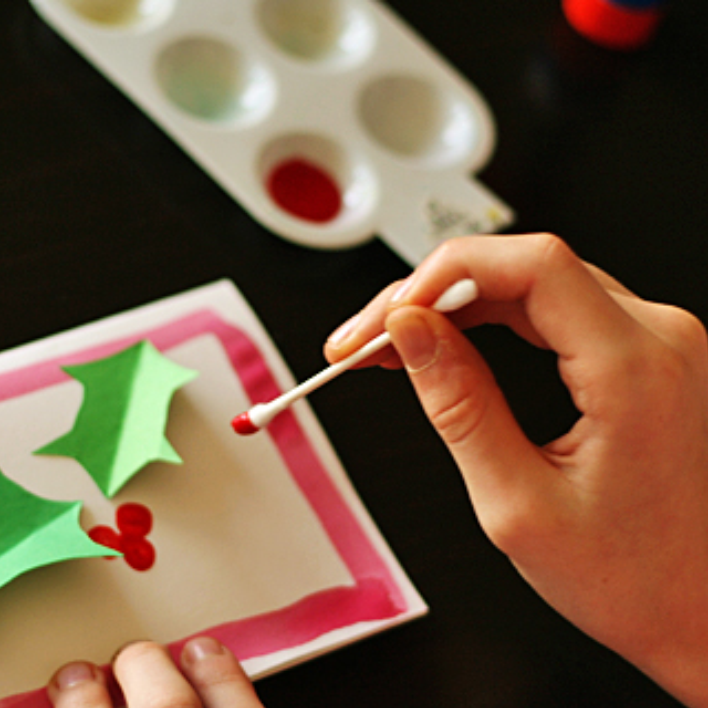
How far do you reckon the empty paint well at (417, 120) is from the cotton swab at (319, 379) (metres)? 0.187
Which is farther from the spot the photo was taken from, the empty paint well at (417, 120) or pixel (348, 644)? empty paint well at (417, 120)
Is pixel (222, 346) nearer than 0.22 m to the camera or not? No.
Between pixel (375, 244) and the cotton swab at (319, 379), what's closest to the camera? cotton swab at (319, 379)
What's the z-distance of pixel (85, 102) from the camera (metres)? 0.442
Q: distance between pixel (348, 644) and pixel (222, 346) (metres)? 0.095
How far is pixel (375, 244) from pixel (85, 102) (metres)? 0.103
